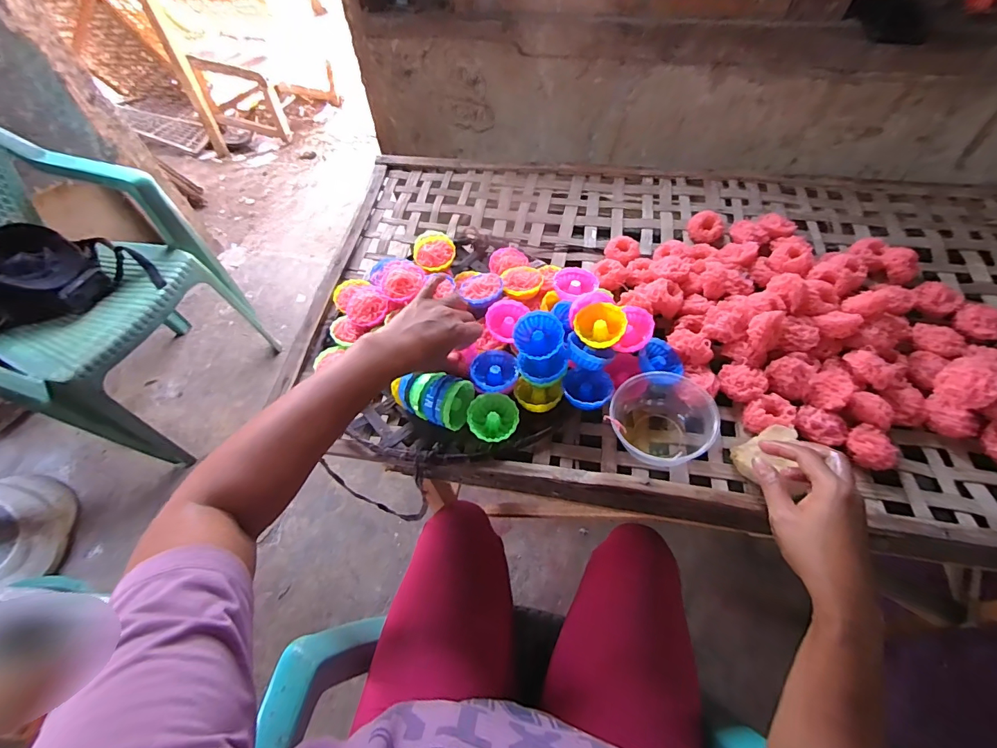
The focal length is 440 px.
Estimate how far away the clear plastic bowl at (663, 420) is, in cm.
51.7
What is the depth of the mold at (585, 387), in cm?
53.6
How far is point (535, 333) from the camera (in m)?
0.540
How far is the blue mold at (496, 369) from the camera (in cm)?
56.7
